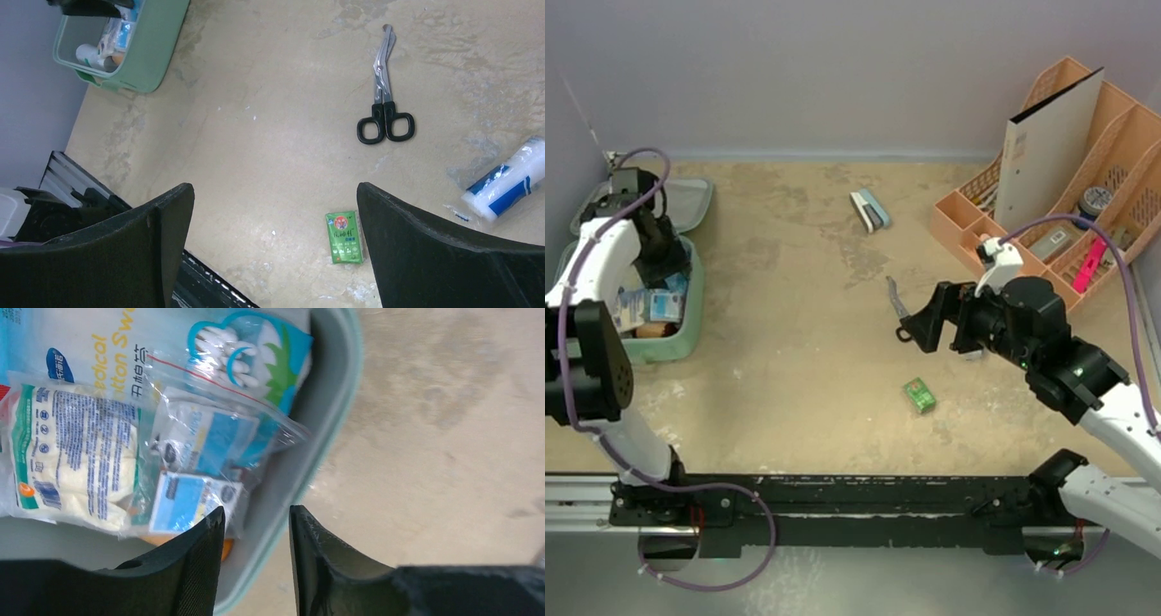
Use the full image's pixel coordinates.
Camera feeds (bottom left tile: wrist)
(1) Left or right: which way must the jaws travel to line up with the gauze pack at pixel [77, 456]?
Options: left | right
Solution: left
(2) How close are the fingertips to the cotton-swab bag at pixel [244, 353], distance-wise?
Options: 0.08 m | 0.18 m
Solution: 0.08 m
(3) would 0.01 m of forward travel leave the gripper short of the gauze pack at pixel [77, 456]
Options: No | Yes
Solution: Yes
